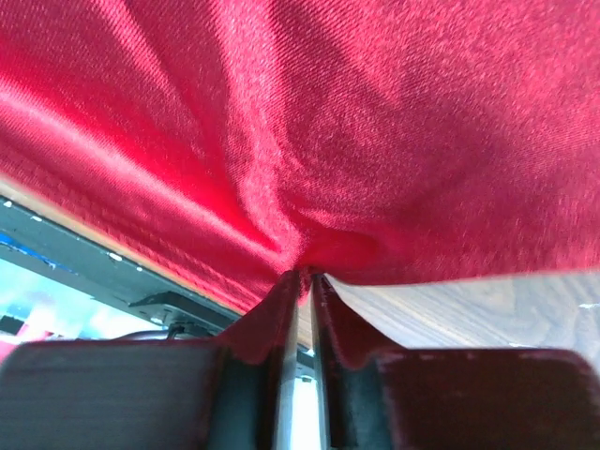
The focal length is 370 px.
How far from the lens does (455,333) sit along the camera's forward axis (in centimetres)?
19.7

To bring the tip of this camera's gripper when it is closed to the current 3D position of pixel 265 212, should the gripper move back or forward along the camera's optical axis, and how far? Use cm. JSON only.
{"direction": "back", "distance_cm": 2.4}

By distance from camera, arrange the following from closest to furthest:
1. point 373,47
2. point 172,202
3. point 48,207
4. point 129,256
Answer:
point 373,47, point 172,202, point 48,207, point 129,256

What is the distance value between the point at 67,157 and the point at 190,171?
47mm

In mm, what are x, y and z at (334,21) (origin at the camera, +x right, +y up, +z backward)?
(5, 40, -70)

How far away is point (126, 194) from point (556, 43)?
0.137 meters

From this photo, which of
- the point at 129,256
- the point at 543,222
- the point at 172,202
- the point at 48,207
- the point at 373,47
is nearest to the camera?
the point at 373,47

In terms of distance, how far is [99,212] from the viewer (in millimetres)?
156

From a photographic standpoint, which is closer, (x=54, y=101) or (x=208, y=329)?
(x=208, y=329)

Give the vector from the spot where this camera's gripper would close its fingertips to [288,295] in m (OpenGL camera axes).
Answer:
(-0.005, -0.003, 0.030)

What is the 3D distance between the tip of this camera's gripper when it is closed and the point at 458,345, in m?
0.120

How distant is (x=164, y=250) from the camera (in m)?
0.173

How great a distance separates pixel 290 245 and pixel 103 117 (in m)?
0.073

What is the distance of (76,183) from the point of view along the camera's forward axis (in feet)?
0.459

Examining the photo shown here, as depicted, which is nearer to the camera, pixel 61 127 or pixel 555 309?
pixel 61 127

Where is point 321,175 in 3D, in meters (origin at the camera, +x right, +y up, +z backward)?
(0.004, 0.016, -0.105)

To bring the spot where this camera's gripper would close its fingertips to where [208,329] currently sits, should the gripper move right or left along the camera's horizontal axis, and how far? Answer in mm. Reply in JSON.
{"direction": "left", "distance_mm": 22}

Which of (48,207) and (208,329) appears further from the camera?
(48,207)

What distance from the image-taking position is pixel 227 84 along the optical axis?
0.088m

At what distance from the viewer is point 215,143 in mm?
107

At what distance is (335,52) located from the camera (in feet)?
0.247

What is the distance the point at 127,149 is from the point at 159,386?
104mm

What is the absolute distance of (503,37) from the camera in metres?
0.067

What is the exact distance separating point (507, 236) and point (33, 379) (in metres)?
0.116

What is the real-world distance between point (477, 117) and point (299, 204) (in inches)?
2.25

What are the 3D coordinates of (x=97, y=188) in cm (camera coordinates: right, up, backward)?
(-8.0, 1.6, -14.0)

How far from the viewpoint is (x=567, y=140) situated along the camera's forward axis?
0.265 feet
